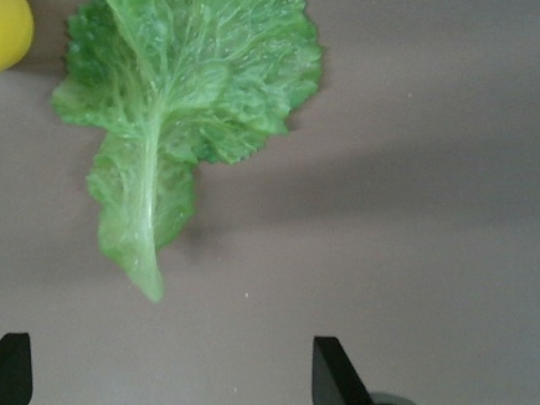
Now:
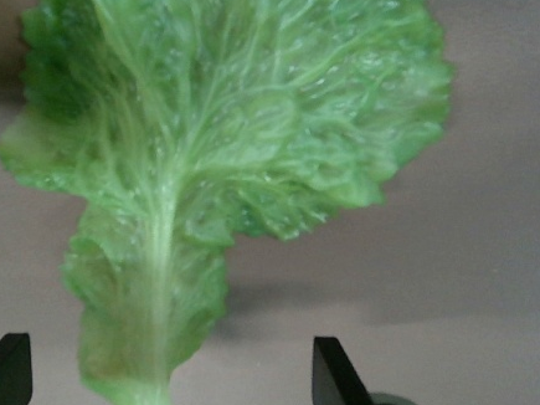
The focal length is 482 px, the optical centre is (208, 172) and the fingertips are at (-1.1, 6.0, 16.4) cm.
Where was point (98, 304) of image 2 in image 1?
[111, 201]
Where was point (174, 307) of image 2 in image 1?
[159, 201]
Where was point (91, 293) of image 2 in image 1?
[106, 194]
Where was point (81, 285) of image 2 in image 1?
[100, 188]
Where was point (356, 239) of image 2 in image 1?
[277, 163]
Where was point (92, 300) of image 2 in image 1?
[107, 197]
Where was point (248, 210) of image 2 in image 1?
[207, 144]
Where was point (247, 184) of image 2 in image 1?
[205, 125]
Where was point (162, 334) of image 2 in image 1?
[151, 216]
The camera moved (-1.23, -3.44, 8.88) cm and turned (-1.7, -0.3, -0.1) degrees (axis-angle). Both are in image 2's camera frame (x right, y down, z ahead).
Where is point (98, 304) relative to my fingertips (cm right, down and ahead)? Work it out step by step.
Match in image 1: (111, 201)
Lens distortion: small
Without the rotation = (111, 201) rotated by (1.7, 0.3, 0.1) degrees = (114, 186)
Shift in y = 186 - 304 = -118 px
Pixels from centre = 186 - 172 = 14 px
Depth = (focal length * move down - pixels from centre * move ahead) / shift = (482 * (-3.44) - 14 * 8.88) / (-118) = (-1658.08 - 124.32) / (-118) = -1782.4 / (-118) = 15.1 cm
Right of the camera = (x - centre x) * depth / focal length = (98 - 208) * 15.1 / 482 = -3.4 cm
Down from the camera = (y - centre y) * depth / focal length = (304 - 172) * 15.1 / 482 = 4.1 cm
From the fingertips = (right, down, depth) - fingertips = (-3.4, 4.1, 15.1) - (-1.1, 6.0, 16.4) = (-2.3, -1.9, -1.3) cm
Between the fingers? no
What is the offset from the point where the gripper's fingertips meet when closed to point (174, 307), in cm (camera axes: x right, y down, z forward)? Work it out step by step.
Match in image 1: (159, 201)
Lens distortion: small
Without the rotation = (159, 201) rotated by (1.7, 0.3, 0.1) degrees = (162, 187)
Shift in y = 187 - 307 = -120 px
Pixels from centre = 187 - 172 = 15 px
Depth = (focal length * move down - pixels from centre * move ahead) / shift = (482 * (-3.44) - 15 * 8.88) / (-120) = (-1658.08 - 133.2) / (-120) = -1791.28 / (-120) = 14.9 cm
Right of the camera = (x - centre x) * depth / focal length = (174 - 208) * 14.9 / 482 = -1.1 cm
Down from the camera = (y - centre y) * depth / focal length = (307 - 172) * 14.9 / 482 = 4.2 cm
From the fingertips = (right, down, depth) - fingertips = (-1.1, 4.2, 14.9) - (-1.1, 6.0, 16.4) = (0.0, -1.8, -1.5) cm
Between the fingers? no
